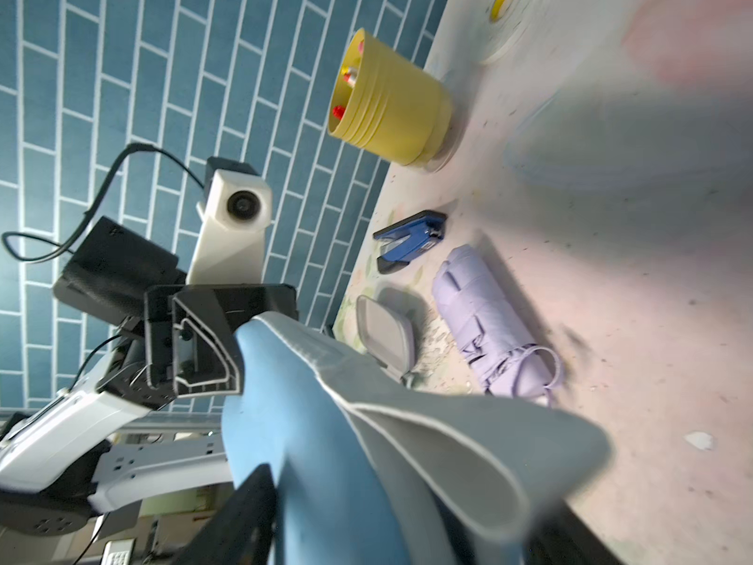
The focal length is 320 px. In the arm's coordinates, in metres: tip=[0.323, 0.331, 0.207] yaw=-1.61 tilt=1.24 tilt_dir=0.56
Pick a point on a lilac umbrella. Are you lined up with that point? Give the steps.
Lilac umbrella: at (491, 318)
Going straight down, the gripper lands at: (386, 474)
Error right in the picture ≈ -0.089 m (measured in the arm's xy plane; from this camera angle, the point appears right of the landing spot)
Error up in the picture ≈ 0.109 m
Picture right, in the arm's axes = (cos(yaw), sin(yaw)) = (cos(-1.61), sin(-1.61)) = (-0.039, -0.999)
Picture up, in the arm's axes = (-sin(yaw), cos(yaw)) = (0.999, -0.039)
Move = error right · picture right + error up · picture up = -0.089 · (-0.039, -0.999) + 0.109 · (0.999, -0.039) = (0.112, 0.085) m
Goal = tip + move = (0.323, 0.331) + (0.112, 0.085) = (0.435, 0.416) m
Length of the move = √(0.112² + 0.085²) = 0.141 m
Lined up (within 0.02 m)? 0.141 ≥ 0.02, so no
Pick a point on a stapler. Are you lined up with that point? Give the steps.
Stapler: at (409, 238)
Going straight down, the gripper lands at: (386, 474)
Error right in the picture ≈ -0.214 m (measured in the arm's xy plane; from this camera angle, the point appears right of the landing spot)
Error up in the picture ≈ 0.262 m
Picture right, in the arm's axes = (cos(yaw), sin(yaw)) = (cos(-1.61), sin(-1.61)) = (-0.039, -0.999)
Picture up, in the arm's axes = (-sin(yaw), cos(yaw)) = (0.999, -0.039)
Move = error right · picture right + error up · picture up = -0.214 · (-0.039, -0.999) + 0.262 · (0.999, -0.039) = (0.270, 0.204) m
Goal = tip + move = (0.323, 0.331) + (0.270, 0.204) = (0.593, 0.535) m
Length of the move = √(0.270² + 0.204²) = 0.338 m
Lined up (within 0.02 m)? 0.338 ≥ 0.02, so no
